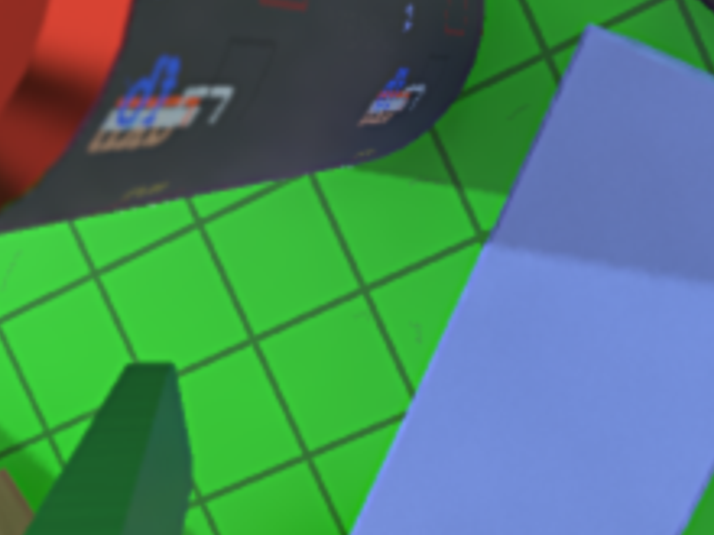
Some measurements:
Prompt: Which is further off, point (589,406) or point (335,481)?
Response: Looks like point (335,481).

Prompt: Going by depth from the camera, is point (261,79) the nearer one relative to point (670,228)? Answer yes or no.
Response: yes

Prompt: whats closer to the camera point (14,507) or the block @ (595,368)
Response: The block @ (595,368) is closest.

Prompt: I want to know how far point (335,481) is from the block @ (595,368). I need it in inches.
Response: Around 3.4 inches, point to point.

